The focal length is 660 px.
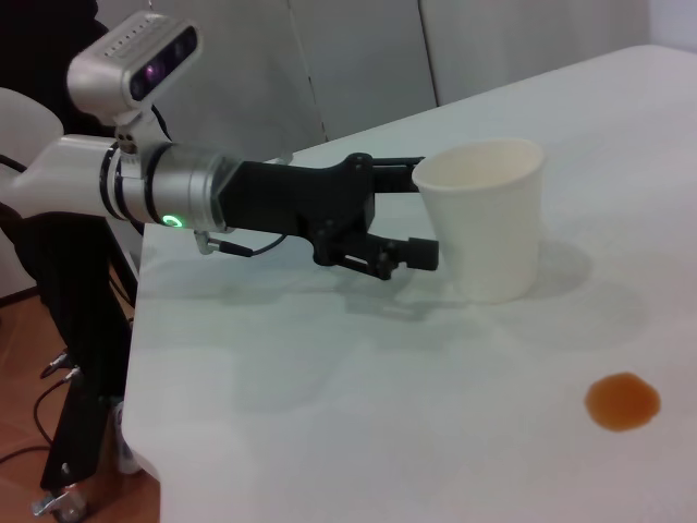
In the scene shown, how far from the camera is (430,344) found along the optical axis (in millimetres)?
379

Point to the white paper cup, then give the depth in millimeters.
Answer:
(485, 218), 363 millimeters

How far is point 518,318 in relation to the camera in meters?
0.383

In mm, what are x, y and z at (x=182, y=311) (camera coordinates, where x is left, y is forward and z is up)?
(125, 477, -34)

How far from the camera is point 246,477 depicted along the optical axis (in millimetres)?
322

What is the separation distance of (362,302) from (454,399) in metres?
0.116

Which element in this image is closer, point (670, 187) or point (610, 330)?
point (610, 330)

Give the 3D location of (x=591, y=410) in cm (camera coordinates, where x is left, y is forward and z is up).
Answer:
(-11.0, 31.0, -6.9)

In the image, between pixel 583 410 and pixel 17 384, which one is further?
pixel 17 384

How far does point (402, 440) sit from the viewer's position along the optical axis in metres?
0.320

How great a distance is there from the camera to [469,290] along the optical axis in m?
0.402

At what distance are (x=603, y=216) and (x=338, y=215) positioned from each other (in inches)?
7.85

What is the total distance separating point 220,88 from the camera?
1966 millimetres

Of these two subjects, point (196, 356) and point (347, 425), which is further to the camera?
point (196, 356)

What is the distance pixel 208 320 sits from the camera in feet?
1.500

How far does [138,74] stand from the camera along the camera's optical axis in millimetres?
356

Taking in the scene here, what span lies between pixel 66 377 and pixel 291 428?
1533mm

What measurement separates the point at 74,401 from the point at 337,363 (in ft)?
4.495
